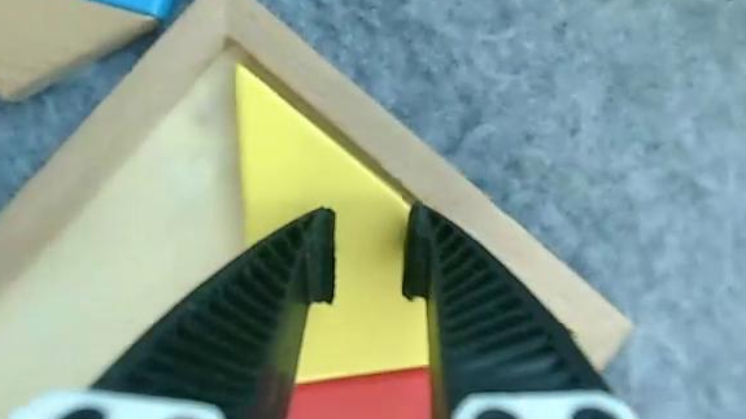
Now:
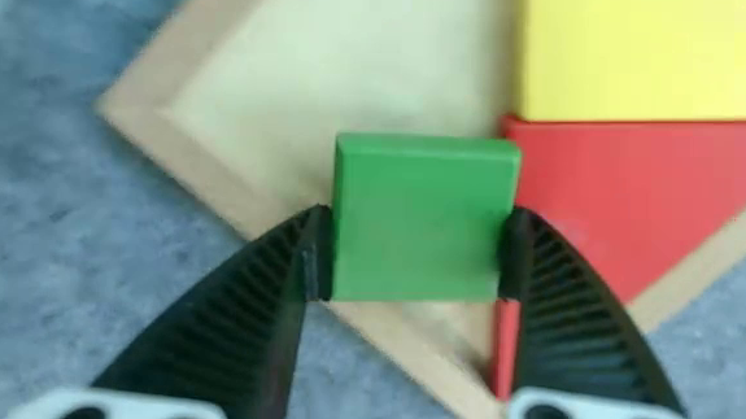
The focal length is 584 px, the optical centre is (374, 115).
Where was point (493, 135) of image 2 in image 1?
hidden
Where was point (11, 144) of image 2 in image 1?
out of view
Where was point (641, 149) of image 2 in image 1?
[376, 399]
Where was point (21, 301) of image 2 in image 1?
out of view
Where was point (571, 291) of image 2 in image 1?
on the gripper
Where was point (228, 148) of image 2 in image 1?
out of view
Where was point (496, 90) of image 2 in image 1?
hidden
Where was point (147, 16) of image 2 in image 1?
out of view
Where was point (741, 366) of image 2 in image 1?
out of view
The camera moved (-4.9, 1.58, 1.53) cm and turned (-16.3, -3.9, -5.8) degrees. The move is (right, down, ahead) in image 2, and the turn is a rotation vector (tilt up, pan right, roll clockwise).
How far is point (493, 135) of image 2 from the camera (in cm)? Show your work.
In image 1: hidden, so can't triangulate
Depth by eye ~ 12.7 cm
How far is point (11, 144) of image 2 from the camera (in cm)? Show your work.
In image 1: out of view, so can't triangulate
Depth by eye ~ 13.0 cm
